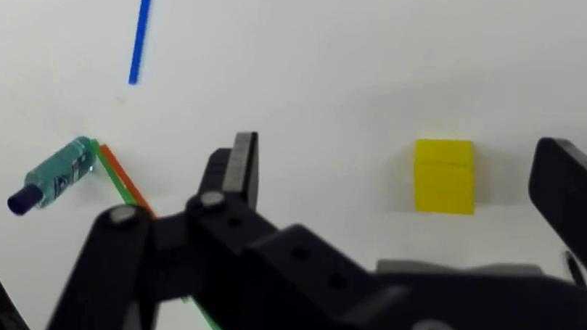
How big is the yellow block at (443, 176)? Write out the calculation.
Real size ~ 6.6 cm
Edges: (443, 213), (445, 140)
Size in the image = sqrt((445 - 443)**2 + (213 - 140)**2) = 73 px
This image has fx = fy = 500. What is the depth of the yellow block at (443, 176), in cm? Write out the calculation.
Distance from the camera = focal length * real size / size in the image = 500 * 6.6 / 73 = 45.2 cm
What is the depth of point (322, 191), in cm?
53.9
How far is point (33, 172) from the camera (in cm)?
56.1
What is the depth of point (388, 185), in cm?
51.0
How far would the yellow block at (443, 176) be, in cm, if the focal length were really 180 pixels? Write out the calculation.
Distance from the camera = focal length * real size / size in the image = 180 * 6.6 / 73 = 16.3 cm
